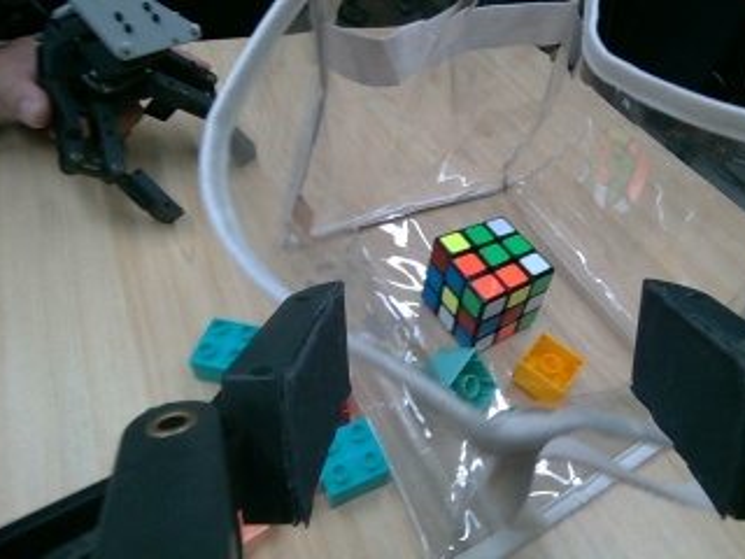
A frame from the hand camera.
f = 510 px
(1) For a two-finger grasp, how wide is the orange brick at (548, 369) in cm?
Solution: 3.2
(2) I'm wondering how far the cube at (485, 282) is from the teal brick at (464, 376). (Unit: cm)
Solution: 5.5
